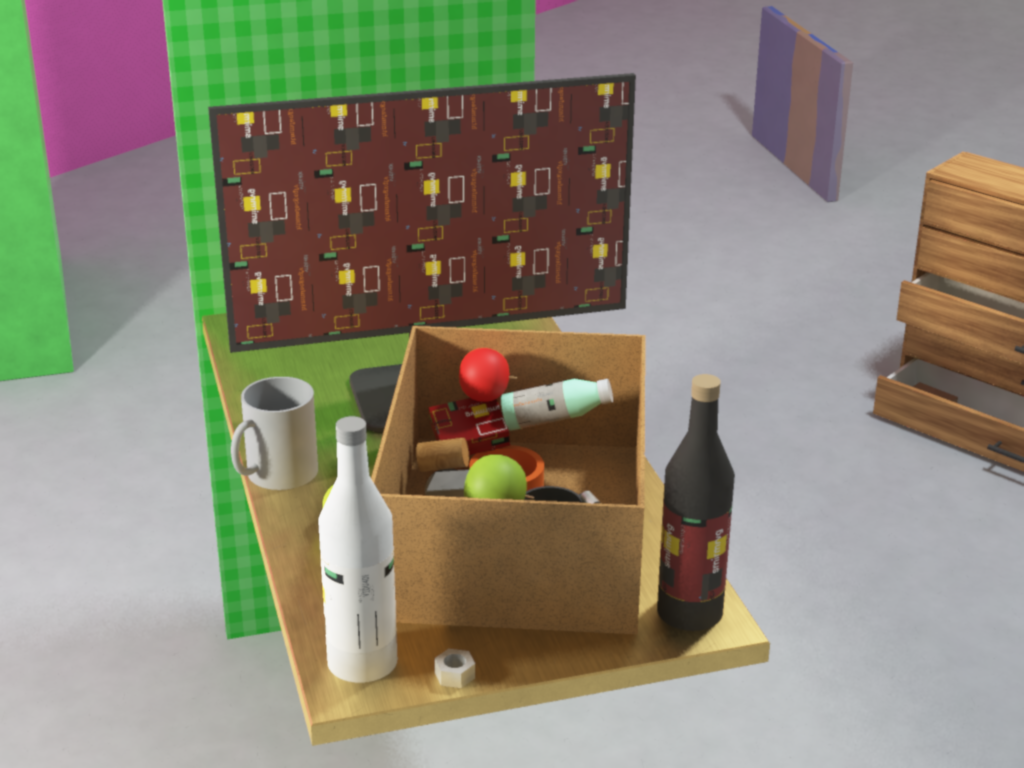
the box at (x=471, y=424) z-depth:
7 feet
